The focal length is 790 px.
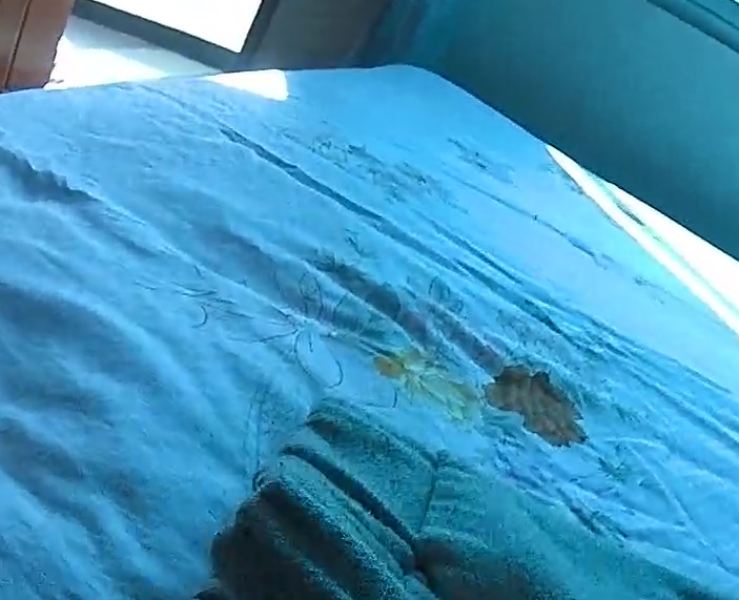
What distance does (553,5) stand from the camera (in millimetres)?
1597

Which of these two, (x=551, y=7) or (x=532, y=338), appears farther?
(x=551, y=7)

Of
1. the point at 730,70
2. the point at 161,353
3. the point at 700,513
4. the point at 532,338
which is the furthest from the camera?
the point at 730,70

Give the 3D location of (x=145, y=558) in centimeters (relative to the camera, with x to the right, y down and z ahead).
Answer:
(-6.1, 6.8, 19.8)

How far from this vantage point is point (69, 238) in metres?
0.336

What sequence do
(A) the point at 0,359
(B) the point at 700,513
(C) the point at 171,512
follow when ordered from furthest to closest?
(B) the point at 700,513 > (A) the point at 0,359 > (C) the point at 171,512

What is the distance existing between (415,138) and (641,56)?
3.280 ft

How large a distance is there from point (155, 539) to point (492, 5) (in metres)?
1.622

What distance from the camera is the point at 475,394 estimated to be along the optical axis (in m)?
0.387

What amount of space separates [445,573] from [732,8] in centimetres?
172.0

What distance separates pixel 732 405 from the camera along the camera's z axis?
0.523 metres

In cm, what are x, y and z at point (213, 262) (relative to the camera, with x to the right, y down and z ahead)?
(-7.5, -2.0, 38.1)

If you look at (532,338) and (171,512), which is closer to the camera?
(171,512)

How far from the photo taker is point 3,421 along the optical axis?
0.724ft

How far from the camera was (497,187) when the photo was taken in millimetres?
801

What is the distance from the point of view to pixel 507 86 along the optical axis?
5.416 ft

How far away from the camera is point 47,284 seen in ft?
0.962

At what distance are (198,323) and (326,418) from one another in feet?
0.391

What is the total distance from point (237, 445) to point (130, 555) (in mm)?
69

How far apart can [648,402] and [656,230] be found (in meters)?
0.686

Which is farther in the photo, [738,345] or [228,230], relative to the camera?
[738,345]

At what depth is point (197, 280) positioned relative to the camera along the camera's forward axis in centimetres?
35.9

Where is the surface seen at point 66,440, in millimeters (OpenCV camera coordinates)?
(-92, 40, 225)
